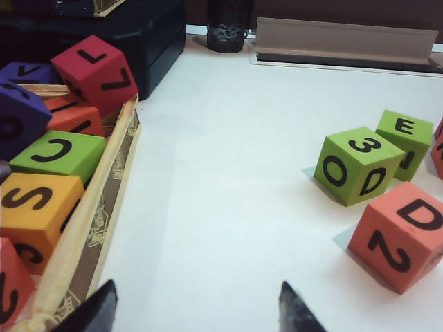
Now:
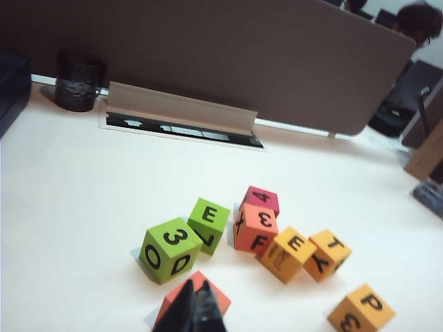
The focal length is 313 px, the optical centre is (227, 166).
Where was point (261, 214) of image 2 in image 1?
out of view
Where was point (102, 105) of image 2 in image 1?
[250, 46]
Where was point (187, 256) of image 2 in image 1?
[383, 169]
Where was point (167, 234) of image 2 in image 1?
[353, 141]
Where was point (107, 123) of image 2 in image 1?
[258, 59]
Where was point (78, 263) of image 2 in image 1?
[248, 177]
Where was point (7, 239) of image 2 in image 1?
[179, 152]
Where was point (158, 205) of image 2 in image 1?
[327, 129]
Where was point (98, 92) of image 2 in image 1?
[246, 34]
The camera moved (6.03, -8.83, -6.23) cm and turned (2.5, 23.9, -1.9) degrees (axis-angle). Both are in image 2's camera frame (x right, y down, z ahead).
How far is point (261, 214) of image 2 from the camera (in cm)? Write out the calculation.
Same point in image 1: out of view, so can't triangulate
Depth ≈ 47.0 cm
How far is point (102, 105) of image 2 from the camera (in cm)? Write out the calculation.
Same point in image 1: (250, 46)
Lens distortion: small
Without the rotation = (250, 46) rotated by (-2.5, -23.9, 1.9) degrees = (120, 54)
Disparity in y = 54 − 105 = -51 px
Pixels from centre = 54 − 166 = -112 px
Depth = (focal length × move down − pixels from centre × move ahead) / disparity = (313 × (-8.83) − (-112) × (-6.23)) / (-51) = (-2763.79 − 697.76) / (-51) = -3461.55 / (-51) = 67.9 cm
